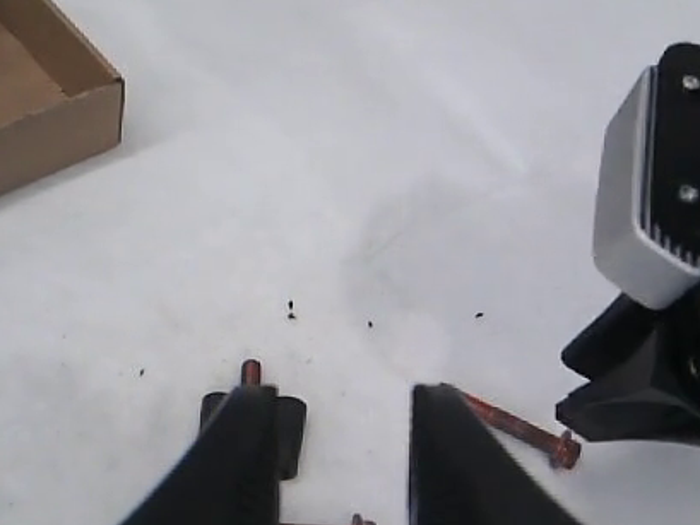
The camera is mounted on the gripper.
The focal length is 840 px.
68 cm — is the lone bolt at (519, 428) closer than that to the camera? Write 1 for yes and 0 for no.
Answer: 1
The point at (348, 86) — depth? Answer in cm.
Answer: The camera is 54.6 cm from the point at (348, 86).
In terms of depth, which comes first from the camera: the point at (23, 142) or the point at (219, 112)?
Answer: The nearer one is the point at (23, 142).
